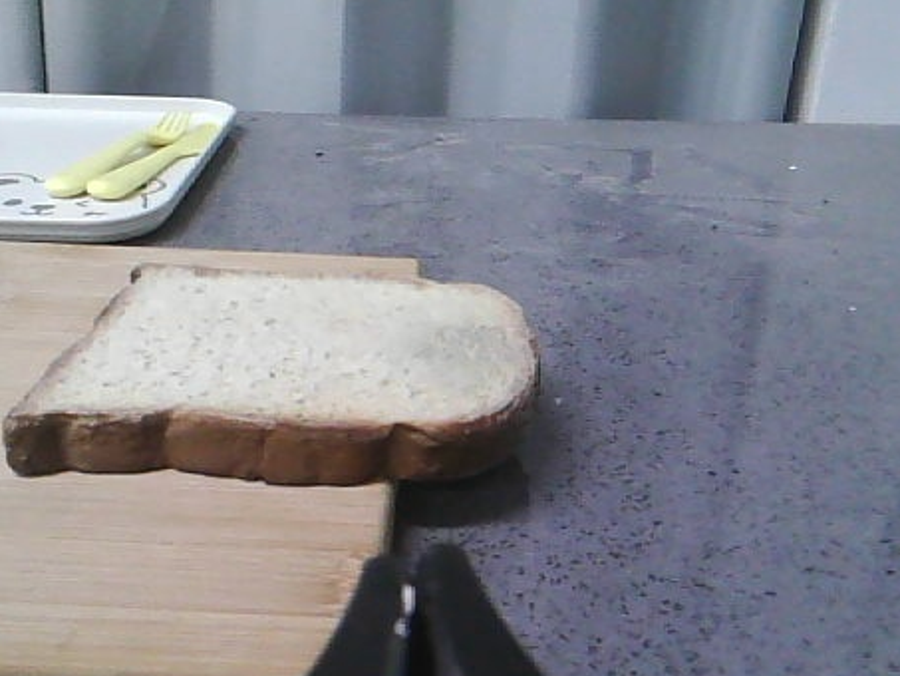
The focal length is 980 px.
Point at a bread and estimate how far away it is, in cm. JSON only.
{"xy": [295, 370], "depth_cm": 28.0}
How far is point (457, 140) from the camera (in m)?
0.66
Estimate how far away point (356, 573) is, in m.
0.23
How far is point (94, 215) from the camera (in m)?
0.49
